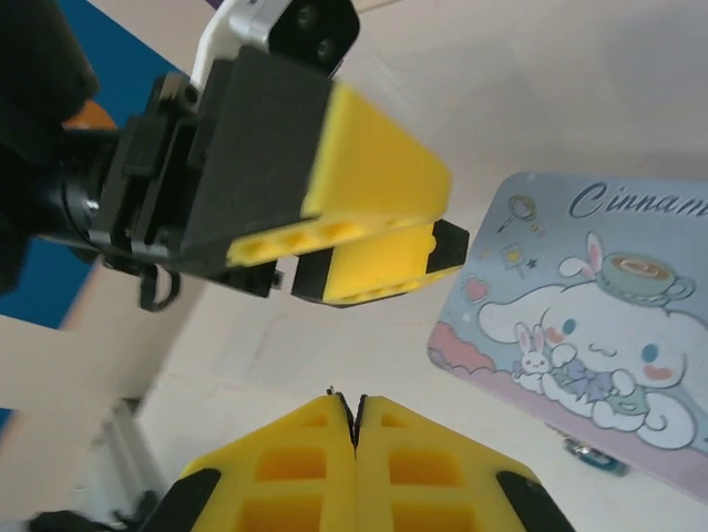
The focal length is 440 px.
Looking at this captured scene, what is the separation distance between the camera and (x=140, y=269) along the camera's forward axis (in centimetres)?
17.4

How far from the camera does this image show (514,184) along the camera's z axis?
264 millimetres

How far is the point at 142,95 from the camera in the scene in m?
0.610

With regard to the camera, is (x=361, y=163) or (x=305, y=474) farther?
(x=361, y=163)

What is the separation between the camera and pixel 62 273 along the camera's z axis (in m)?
0.598

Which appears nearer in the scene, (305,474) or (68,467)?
(305,474)

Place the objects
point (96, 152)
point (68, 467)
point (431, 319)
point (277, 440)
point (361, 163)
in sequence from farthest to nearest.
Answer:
1. point (68, 467)
2. point (431, 319)
3. point (96, 152)
4. point (361, 163)
5. point (277, 440)

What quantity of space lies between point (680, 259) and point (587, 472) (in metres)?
0.131

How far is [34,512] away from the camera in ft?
2.139

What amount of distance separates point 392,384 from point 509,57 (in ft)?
1.076

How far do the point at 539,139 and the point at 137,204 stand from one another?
32.6 cm

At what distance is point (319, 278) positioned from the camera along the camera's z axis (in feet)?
0.619

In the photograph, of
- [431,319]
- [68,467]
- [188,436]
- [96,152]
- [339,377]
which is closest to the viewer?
[96,152]

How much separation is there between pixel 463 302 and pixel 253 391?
30.3cm

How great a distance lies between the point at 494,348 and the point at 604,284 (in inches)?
2.43

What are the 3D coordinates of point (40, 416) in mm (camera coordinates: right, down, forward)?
(-457, 219, 625)

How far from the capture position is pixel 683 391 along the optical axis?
0.171m

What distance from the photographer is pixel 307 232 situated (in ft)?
0.375

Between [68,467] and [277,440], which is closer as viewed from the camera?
[277,440]

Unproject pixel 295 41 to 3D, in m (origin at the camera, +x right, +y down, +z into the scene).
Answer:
(-0.023, -0.088, 0.170)

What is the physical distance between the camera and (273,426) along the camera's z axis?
7.7 centimetres

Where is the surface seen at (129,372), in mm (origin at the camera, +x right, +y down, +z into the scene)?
(-358, 170, 685)

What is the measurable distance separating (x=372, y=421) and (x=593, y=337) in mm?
162
